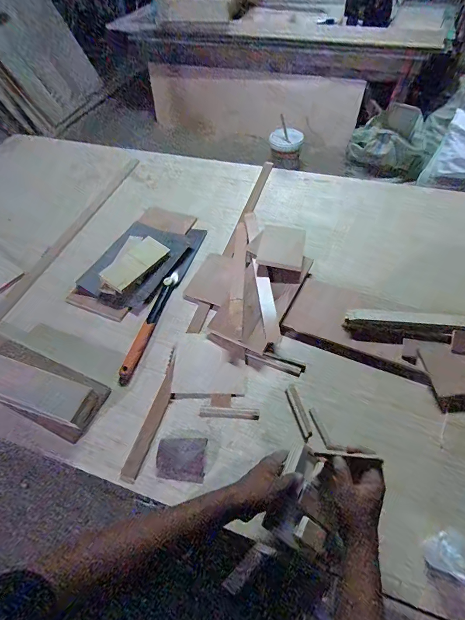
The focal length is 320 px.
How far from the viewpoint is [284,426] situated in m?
0.699

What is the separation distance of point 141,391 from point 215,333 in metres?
0.228

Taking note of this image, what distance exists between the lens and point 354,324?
805 millimetres

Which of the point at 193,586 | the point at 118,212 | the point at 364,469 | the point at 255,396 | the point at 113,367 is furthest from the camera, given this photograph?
the point at 118,212

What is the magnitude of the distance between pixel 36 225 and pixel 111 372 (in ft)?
1.820

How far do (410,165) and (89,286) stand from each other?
1.888 meters

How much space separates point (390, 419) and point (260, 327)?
35.1 centimetres

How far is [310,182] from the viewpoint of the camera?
121.6 centimetres

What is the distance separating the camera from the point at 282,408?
72.3 cm

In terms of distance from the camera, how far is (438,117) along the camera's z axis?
71.93 inches

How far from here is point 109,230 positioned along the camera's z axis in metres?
1.228

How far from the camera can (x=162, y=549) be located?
421 millimetres

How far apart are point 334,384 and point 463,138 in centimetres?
162.5

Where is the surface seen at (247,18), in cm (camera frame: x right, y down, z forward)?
(10.1, -195.2, 213.9)

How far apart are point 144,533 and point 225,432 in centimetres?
29.3

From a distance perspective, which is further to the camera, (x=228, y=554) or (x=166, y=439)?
(x=166, y=439)

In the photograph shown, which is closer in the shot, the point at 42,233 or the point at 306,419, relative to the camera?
the point at 306,419

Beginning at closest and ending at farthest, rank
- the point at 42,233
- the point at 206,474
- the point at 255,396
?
the point at 206,474 < the point at 255,396 < the point at 42,233

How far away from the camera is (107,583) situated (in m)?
0.391

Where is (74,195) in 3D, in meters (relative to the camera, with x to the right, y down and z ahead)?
(-0.543, -0.395, 1.100)

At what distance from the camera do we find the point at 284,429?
0.697 metres

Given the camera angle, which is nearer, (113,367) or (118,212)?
(113,367)

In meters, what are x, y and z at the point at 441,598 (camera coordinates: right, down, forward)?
(0.344, 0.475, 0.526)
